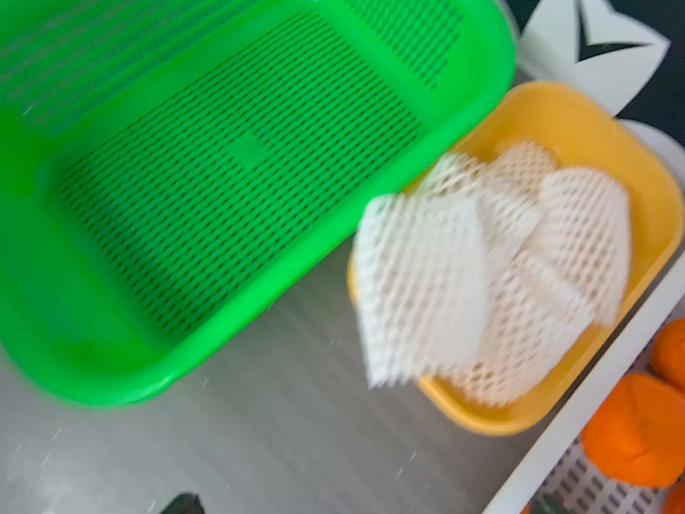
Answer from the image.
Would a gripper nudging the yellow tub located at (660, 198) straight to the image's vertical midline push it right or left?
Left.
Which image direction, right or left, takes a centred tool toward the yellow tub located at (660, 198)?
Right.
